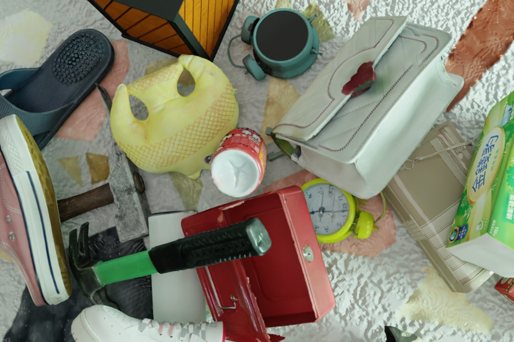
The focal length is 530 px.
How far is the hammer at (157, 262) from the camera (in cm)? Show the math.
Edge pixels: (68, 256), (269, 249)
True size across the line of sight ≈ 22.4 cm
Apparent size = √((269 − 68)² + (256 − 249)²) = 201 px
Distance = focal length × true size ÷ apparent size = 530 × 22.4 ÷ 201 = 59.1 cm
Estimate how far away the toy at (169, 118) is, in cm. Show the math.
Edge pixels: (109, 116), (239, 116)
True size across the line of sight ≈ 16.7 cm
Apparent size = 239 − 109 = 130 px
Distance = focal length × true size ÷ apparent size = 530 × 16.7 ÷ 130 = 68.1 cm
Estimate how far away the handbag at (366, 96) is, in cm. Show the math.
Edge pixels: (439, 29), (313, 174)
True size across the line of sight ≈ 22.3 cm
Apparent size = √((439 − 313)² + (174 − 29)²) = 192 px
Distance = focal length × true size ÷ apparent size = 530 × 22.3 ÷ 192 = 61.6 cm
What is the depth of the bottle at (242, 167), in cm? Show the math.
Edge pixels: (240, 127), (240, 198)
True size across the line of sight ≈ 8.5 cm
Apparent size = 198 − 127 = 71 px
Distance = focal length × true size ÷ apparent size = 530 × 8.5 ÷ 71 = 63.5 cm
